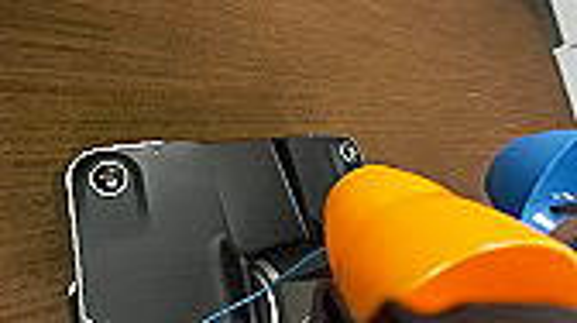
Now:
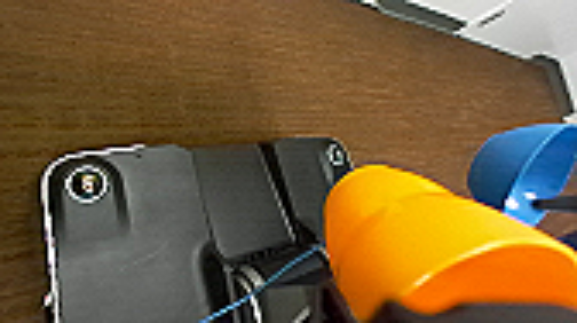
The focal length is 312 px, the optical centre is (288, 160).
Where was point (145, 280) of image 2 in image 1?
[164, 271]
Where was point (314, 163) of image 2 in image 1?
[327, 160]
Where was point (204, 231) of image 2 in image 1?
[221, 226]
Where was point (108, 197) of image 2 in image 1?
[128, 191]
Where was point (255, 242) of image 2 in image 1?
[270, 237]
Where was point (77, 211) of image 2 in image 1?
[99, 203]
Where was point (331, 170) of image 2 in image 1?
[344, 167]
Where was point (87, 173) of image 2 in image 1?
[110, 166]
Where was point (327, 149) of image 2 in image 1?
[341, 146]
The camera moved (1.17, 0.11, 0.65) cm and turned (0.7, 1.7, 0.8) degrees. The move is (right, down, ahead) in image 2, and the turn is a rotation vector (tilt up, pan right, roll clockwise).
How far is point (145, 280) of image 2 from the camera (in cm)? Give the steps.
In image 1: (164, 271)
Lens distortion: small
Without the rotation = (164, 271) rotated by (-0.7, -1.7, -0.8) degrees = (154, 279)
Disparity in x = 154 - 145 = 9 px, too small to triangulate
Depth: about 47.3 cm
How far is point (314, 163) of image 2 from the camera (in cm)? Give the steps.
In image 1: (327, 160)
Lens distortion: small
Without the rotation = (327, 160) rotated by (-0.7, -1.7, -0.8) degrees = (318, 163)
Disparity in x = 318 - 314 = 4 px, too small to triangulate
Depth: about 75.2 cm
